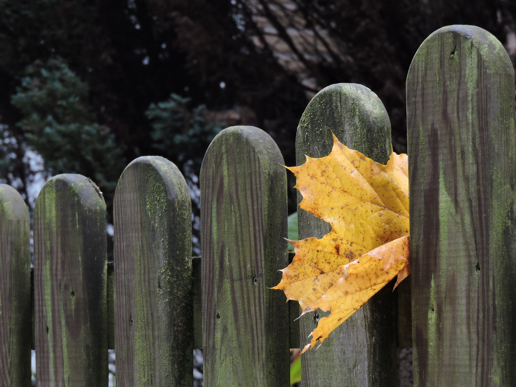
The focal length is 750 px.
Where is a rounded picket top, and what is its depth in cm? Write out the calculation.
Position in the image: (344, 123)
Opposite edges: (297, 126), (389, 121)
Size in pixels = √((389 - 297)² + (126 - 121)²) = 92 px
True size ≈ 9.1 cm
Distance from the camera = focal length × true size / size in pixels = 750 × 9.1 / 92 = 74.2 cm
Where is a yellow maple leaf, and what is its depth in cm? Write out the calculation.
Position in the image: (352, 233)
Opposite edges: (321, 342), (369, 159)
Size in pixels = √((369 - 321)² + (342 - 159)²) = 189 px
True size ≈ 17.0 cm
Distance from the camera = focal length × true size / size in pixels = 750 × 17.0 / 189 = 67.5 cm
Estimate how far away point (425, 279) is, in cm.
69.1
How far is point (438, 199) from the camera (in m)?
0.688
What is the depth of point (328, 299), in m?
0.651
